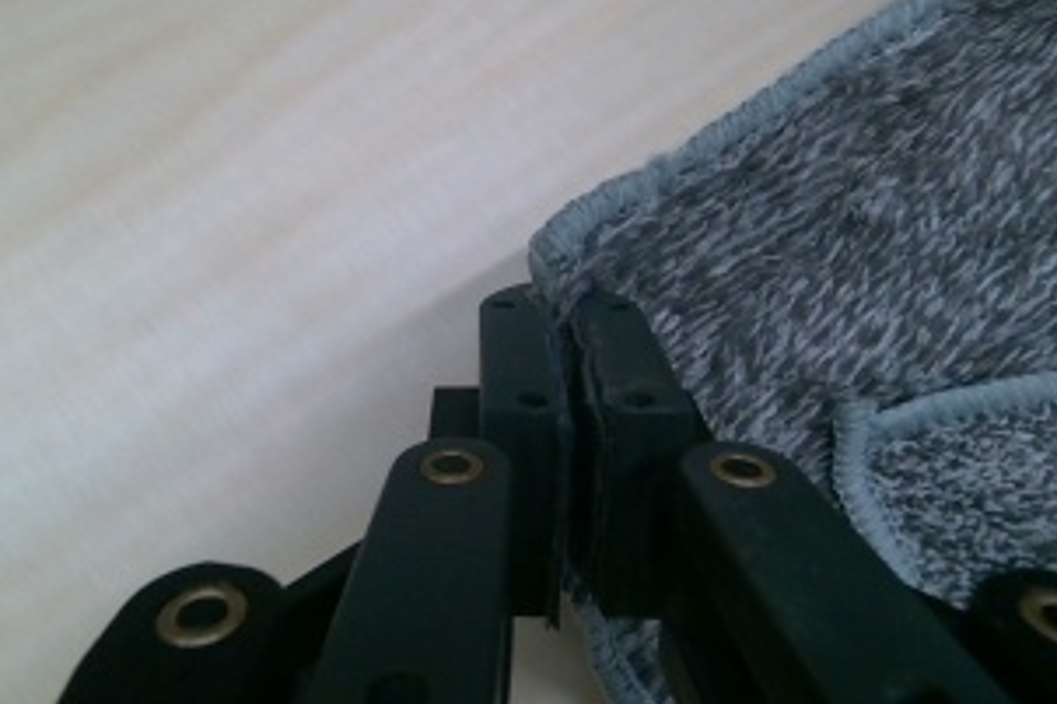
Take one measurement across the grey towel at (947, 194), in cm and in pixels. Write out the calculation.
True size ≈ 8.3 cm
Opposite edges: (849, 36), (1056, 368)
Apparent size = √((1056 - 849)² + (368 - 36)²) = 391 px
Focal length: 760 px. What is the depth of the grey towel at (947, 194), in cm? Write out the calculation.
Depth = focal length · true size / apparent size = 760 · 8.3 / 391 = 16.1 cm
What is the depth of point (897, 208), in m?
0.161
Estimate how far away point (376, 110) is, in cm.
16.1
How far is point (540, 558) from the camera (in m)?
0.083
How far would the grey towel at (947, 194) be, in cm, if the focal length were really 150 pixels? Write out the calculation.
Depth = focal length · true size / apparent size = 150 · 8.3 / 391 = 3.2 cm
